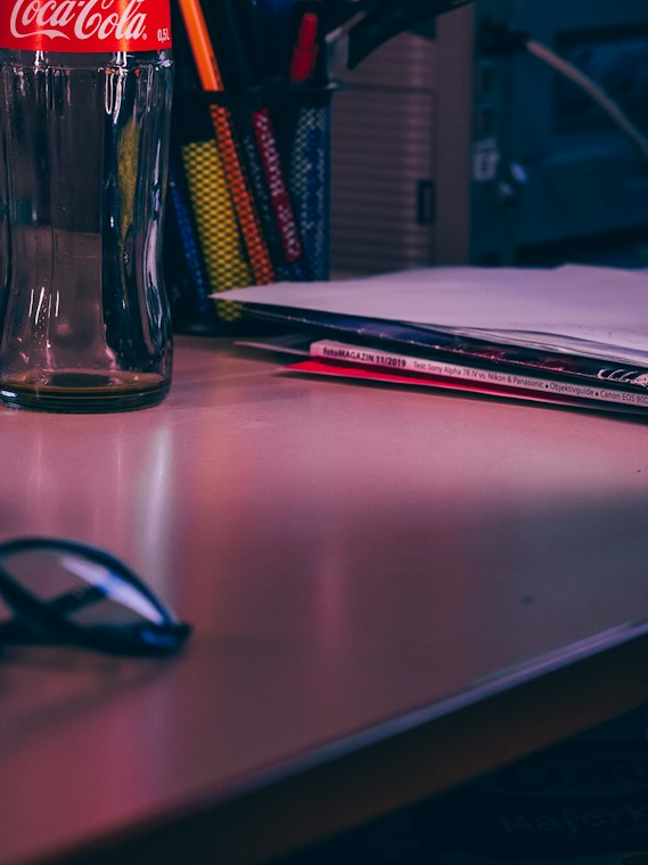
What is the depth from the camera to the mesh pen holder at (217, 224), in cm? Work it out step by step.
Edges: (219, 99), (215, 331)
True span parallel to the image plane ≈ 8.9 cm
Span in the image = √((219 − 215)² + (331 − 99)²) = 232 px
Focal length ≈ 3860 px
Distance = focal length × true span ÷ span in the image = 3860 × 8.9 ÷ 232 = 148.1 cm
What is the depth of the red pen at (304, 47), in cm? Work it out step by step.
Edges: (312, 10), (299, 83)
True span parallel to the image plane ≈ 2.9 cm
Span in the image = √((312 − 299)² + (83 − 10)²) = 74 px
Distance = focal length × true span ÷ span in the image = 3860 × 2.9 ÷ 74 = 151.3 cm
